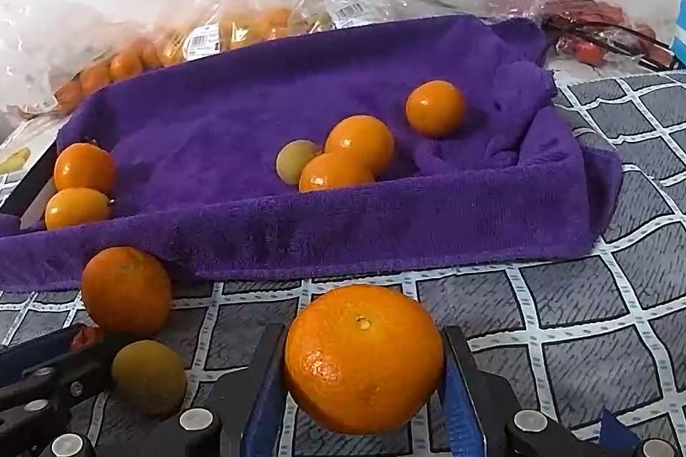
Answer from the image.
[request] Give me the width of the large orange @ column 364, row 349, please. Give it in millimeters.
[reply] 39 mm
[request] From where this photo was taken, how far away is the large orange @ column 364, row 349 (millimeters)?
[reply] 98 mm
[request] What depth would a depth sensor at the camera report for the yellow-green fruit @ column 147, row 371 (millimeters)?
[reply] 139 mm
